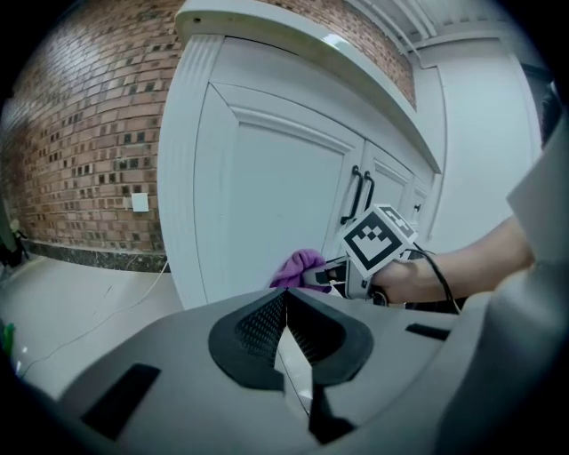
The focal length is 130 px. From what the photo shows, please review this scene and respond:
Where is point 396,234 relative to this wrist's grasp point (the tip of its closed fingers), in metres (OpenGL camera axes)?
(0.110, 0.042, -0.009)

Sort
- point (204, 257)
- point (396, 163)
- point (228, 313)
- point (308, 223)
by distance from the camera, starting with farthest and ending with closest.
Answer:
point (396, 163)
point (308, 223)
point (204, 257)
point (228, 313)

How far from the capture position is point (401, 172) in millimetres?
298

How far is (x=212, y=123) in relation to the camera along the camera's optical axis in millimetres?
130

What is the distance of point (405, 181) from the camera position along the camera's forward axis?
0.32m

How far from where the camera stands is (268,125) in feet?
0.52

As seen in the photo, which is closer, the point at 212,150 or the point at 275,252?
the point at 212,150

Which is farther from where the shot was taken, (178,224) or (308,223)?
(308,223)

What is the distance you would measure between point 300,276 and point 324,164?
0.675 ft

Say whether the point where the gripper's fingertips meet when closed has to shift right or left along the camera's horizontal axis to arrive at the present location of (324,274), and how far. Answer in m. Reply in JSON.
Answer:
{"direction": "right", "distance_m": 0.052}

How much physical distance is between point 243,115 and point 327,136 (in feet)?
0.44

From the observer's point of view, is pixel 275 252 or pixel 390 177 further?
pixel 390 177

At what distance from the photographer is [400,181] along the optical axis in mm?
312

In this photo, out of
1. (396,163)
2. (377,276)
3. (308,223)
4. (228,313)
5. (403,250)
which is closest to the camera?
(228,313)

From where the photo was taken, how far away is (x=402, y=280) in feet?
0.41

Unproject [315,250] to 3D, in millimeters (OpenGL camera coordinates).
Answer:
(63, -55, -270)

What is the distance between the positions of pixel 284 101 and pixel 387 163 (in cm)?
27.4

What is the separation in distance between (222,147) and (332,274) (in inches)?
9.10

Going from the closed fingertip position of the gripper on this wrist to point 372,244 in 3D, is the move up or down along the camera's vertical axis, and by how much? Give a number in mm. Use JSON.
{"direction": "up", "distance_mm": 29}

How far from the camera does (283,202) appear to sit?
0.21 m

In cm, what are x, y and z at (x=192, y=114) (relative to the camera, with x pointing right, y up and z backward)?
(-11.1, 13.3, -11.5)

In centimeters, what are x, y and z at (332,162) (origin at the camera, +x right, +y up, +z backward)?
(8.4, 10.8, -21.6)

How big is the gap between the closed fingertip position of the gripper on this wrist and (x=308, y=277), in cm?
12.4

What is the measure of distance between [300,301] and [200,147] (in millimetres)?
193

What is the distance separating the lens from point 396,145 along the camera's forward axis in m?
0.26

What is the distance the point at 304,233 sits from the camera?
0.806ft
